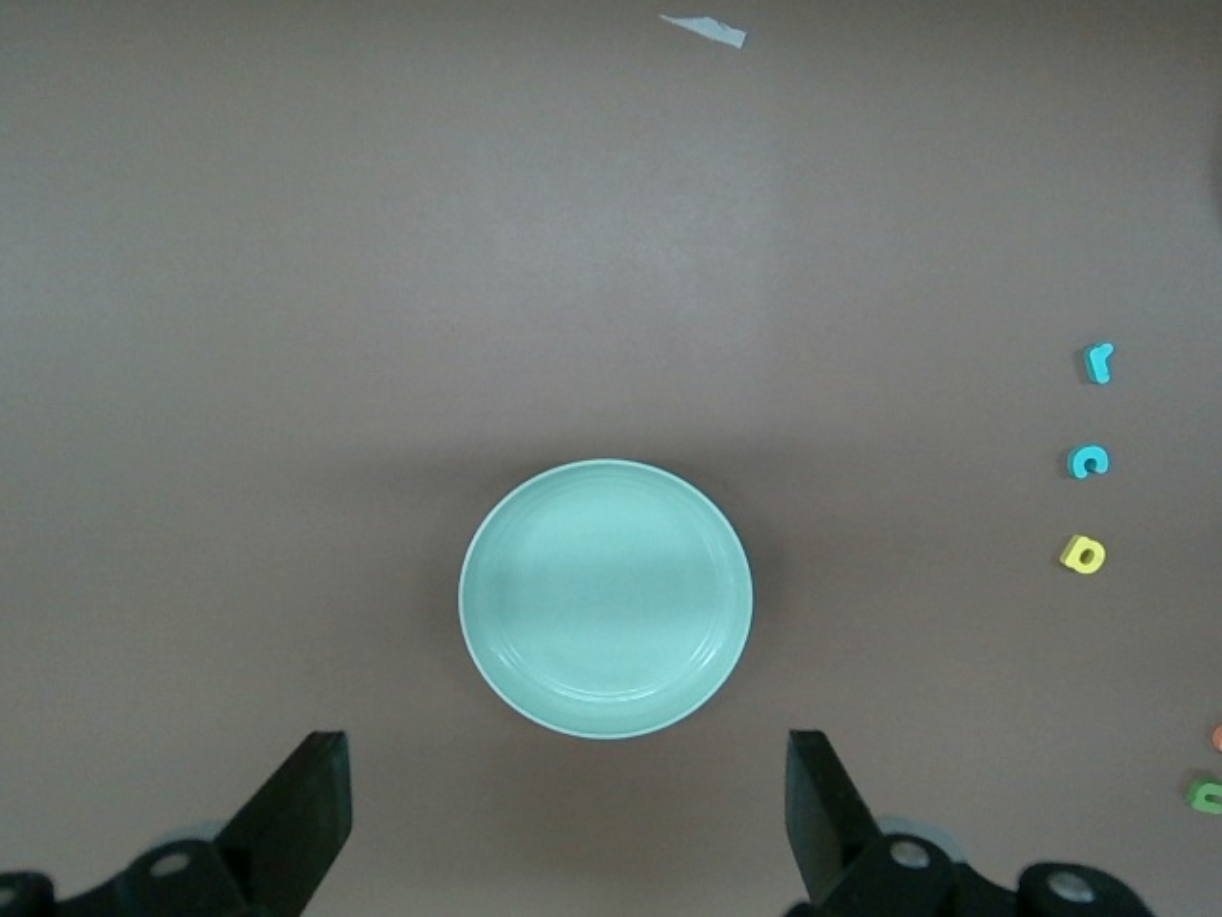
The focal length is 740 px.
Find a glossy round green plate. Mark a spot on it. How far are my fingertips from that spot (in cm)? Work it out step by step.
Where the fingertips would meet: pixel (570, 746), depth ≈ 16.4 cm
Glossy round green plate: pixel (604, 591), depth ≈ 51.6 cm
Forward = object depth − fingertip depth = 51.6 − 16.4 = 35.2 cm
Right of the fingertips ≈ 0.2 cm
Down from the fingertips ≈ 2.4 cm
Straight-line distance = √(forward² + right² + down²) = √(35.2² + 0.2² + 2.4²) = 35.3 cm
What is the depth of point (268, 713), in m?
0.533
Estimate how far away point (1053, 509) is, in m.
0.514
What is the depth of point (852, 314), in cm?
49.0
